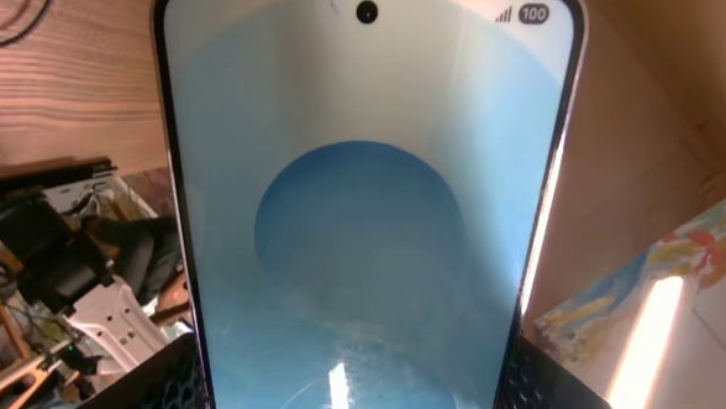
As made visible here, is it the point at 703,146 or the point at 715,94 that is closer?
the point at 715,94

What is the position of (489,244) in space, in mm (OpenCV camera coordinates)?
(24, 8, 77)

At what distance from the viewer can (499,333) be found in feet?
0.273

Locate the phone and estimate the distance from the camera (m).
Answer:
(366, 211), 0.075 m

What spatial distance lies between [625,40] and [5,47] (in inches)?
35.15

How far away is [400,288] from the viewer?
8.0cm

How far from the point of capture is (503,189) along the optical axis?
0.074 metres

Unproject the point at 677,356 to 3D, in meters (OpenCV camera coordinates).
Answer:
(1.658, 0.802, 2.111)

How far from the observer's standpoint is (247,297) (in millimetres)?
78

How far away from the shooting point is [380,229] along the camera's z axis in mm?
76

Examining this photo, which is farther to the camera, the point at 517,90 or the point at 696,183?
the point at 696,183

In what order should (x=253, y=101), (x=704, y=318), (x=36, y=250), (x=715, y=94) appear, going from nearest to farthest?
(x=253, y=101) < (x=36, y=250) < (x=715, y=94) < (x=704, y=318)

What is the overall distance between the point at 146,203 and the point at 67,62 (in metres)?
2.085

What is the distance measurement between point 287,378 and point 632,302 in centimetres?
278.4

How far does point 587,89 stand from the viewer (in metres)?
0.780

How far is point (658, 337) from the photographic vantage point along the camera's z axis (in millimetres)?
1948

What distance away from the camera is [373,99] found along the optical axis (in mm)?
68

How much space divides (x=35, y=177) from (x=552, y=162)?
59.0cm
